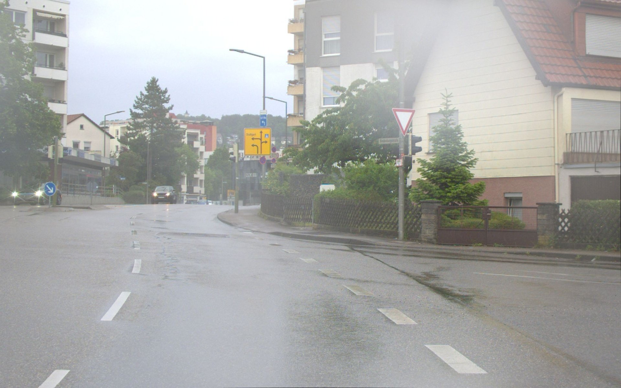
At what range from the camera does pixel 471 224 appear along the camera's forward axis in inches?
1149

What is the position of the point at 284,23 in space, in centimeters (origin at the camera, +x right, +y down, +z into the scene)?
(-130, -895, 5994)

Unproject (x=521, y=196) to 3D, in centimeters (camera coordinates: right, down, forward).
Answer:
(620, 19, 3227)

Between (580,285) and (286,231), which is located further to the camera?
(286,231)

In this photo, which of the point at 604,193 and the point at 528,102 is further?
the point at 528,102

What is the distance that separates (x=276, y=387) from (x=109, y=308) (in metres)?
5.03

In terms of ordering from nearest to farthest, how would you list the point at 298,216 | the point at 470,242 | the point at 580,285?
1. the point at 580,285
2. the point at 470,242
3. the point at 298,216

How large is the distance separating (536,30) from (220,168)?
31.3 meters

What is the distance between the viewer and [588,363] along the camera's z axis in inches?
389

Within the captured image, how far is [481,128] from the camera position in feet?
111

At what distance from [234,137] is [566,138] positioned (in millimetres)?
31990

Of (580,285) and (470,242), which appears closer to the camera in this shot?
(580,285)

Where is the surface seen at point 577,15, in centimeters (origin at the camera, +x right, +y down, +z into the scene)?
(773, -499, 3188)

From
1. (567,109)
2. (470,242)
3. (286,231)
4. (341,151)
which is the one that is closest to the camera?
(470,242)

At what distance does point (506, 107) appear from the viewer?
108ft

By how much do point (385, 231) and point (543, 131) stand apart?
5.31 meters

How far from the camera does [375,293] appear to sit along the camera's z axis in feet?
50.1

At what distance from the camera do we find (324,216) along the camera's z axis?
33993 millimetres

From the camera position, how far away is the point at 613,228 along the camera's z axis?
86.6 feet

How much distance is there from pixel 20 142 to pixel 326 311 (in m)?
62.0

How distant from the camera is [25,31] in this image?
2862 inches

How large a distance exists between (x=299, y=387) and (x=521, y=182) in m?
24.7

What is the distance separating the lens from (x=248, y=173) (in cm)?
4934
